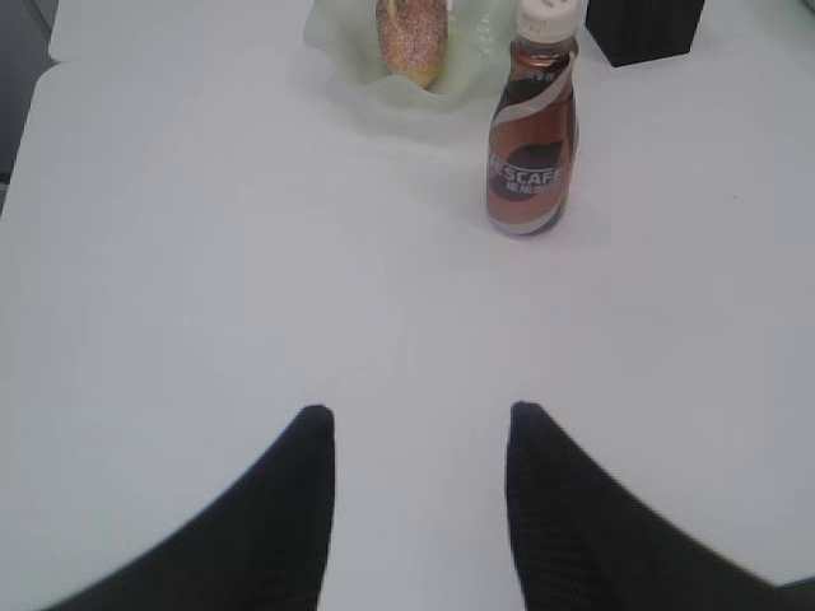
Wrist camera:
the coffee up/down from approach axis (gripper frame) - up: 0.018 meters
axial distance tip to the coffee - 0.286 meters
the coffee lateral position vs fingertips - right: 0.073 meters
